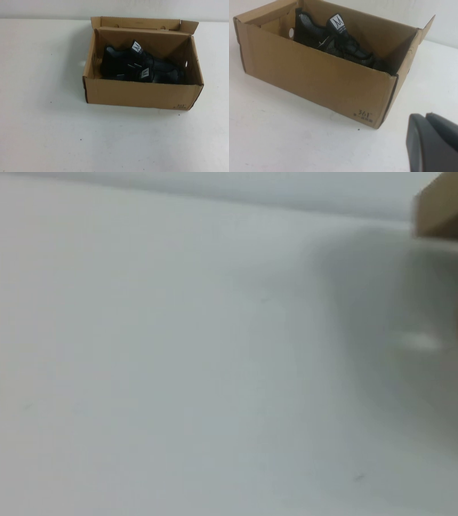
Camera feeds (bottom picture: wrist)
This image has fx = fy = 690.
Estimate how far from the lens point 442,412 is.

~18.8 inches

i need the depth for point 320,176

~30.1 inches

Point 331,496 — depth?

~15.4 inches

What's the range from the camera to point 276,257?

~26.1 inches

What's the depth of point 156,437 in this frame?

~16.4 inches

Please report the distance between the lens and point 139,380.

~18.3 inches

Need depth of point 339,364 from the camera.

~20.2 inches

